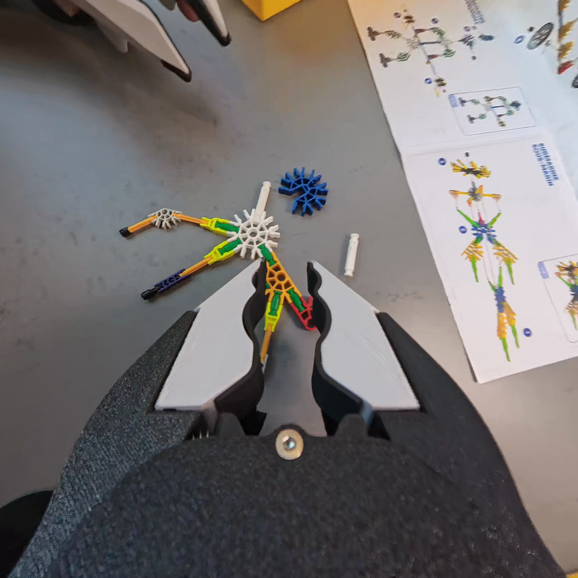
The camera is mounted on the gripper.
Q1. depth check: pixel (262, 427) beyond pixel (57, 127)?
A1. No

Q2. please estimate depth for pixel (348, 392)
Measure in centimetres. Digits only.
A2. 6.7

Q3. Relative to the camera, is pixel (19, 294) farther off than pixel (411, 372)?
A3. Yes

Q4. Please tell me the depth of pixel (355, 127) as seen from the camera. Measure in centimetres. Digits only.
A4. 20.6

